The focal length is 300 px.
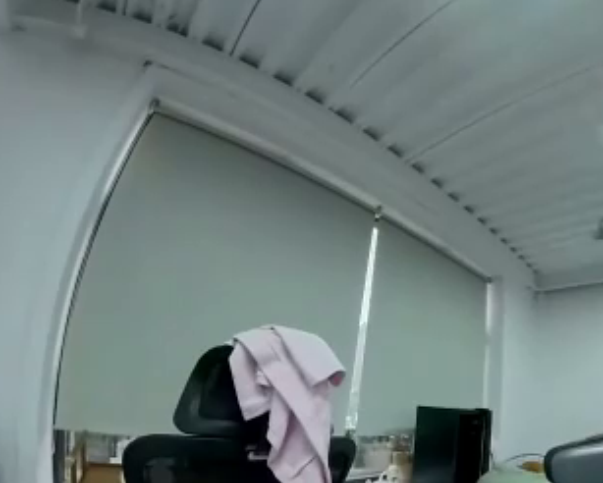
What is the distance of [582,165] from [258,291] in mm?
2625

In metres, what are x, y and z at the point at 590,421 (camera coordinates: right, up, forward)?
(3.148, -1.796, 1.815)

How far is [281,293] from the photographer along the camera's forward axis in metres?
1.967

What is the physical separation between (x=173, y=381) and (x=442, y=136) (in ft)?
7.882

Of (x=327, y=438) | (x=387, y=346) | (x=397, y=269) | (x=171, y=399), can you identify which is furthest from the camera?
(x=397, y=269)

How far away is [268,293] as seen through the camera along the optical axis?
6.316ft

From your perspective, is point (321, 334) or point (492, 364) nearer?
point (321, 334)

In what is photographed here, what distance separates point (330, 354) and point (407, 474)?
78.54 inches

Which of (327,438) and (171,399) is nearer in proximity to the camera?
(327,438)

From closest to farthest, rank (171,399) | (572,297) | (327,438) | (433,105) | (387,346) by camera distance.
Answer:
(327,438), (171,399), (433,105), (387,346), (572,297)

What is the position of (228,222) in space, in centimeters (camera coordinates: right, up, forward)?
(-44.9, 12.2, 197.6)

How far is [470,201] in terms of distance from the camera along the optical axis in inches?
103.77

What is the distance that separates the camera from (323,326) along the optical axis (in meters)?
2.009

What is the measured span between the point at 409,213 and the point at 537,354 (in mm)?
2621

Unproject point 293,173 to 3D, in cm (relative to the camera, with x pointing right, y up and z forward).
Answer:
(-6.3, 49.3, 231.4)

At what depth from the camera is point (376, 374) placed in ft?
6.696

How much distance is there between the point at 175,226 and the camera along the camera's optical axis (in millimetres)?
1828

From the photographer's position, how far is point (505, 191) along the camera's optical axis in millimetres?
2366

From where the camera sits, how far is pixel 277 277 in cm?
199.3

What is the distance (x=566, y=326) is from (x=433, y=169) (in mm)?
2688

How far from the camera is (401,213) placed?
2.527 m

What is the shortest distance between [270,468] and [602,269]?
421.0cm
